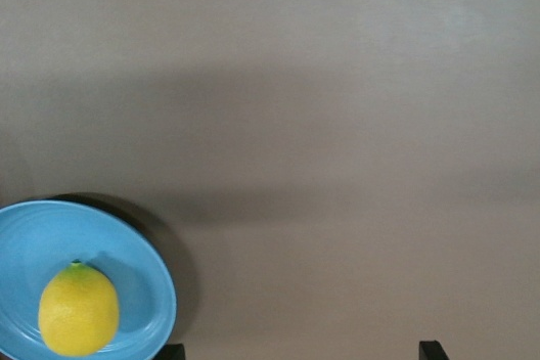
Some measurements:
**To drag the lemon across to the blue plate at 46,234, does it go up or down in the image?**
up

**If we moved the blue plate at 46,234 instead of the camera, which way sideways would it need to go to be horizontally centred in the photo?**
right

